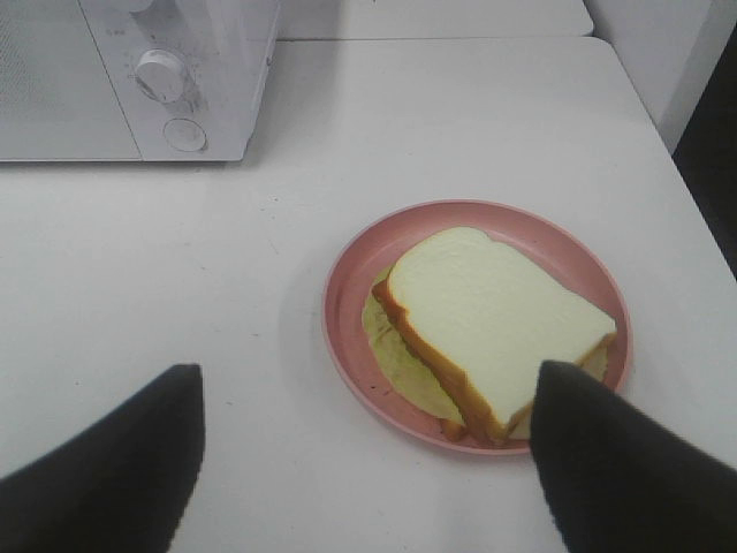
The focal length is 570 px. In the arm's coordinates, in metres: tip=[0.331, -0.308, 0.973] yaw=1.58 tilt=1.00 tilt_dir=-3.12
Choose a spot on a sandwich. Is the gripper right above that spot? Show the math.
Sandwich: pixel (488, 322)
Where the gripper would land: below the picture
Offset right in the picture ≈ 0.077 m
Offset up in the picture ≈ 0.134 m
Picture right, in the arm's axes = (cos(yaw), sin(yaw)) = (cos(1.58), sin(1.58)) = (-0.009, 1.000)
Picture up, in the arm's axes = (-sin(yaw), cos(yaw)) = (-1.000, -0.009)
Move = offset right × picture right + offset up × picture up = 0.077 × (-0.009, 1.000) + 0.134 × (-1.000, -0.009) = (-0.135, 0.076) m
New position = tip + move = (0.331, -0.308) + (-0.135, 0.076) = (0.196, -0.232) m
Distance to move = √((-0.135)² + 0.076²) = 0.155 m
Lined up (within 0.02 m)? 0.155 ≥ 0.02, so no
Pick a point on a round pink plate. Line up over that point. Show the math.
Round pink plate: pixel (347, 288)
Where the gripper would land: below the picture
Offset right in the picture ≈ -0.014 m
Offset up in the picture ≈ 0.187 m
Picture right, in the arm's axes = (cos(yaw), sin(yaw)) = (cos(1.58), sin(1.58)) = (-0.009, 1.000)
Picture up, in the arm's axes = (-sin(yaw), cos(yaw)) = (-1.000, -0.009)
Move = offset right × picture right + offset up × picture up = -0.014 × (-0.009, 1.000) + 0.187 × (-1.000, -0.009) = (-0.187, -0.016) m
New position = tip + move = (0.331, -0.308) + (-0.187, -0.016) = (0.144, -0.324) m
Distance to move = √((-0.187)² + (-0.016)²) = 0.188 m
Lined up before moving (within 0.02 m)? 0.188 ≥ 0.02, so no
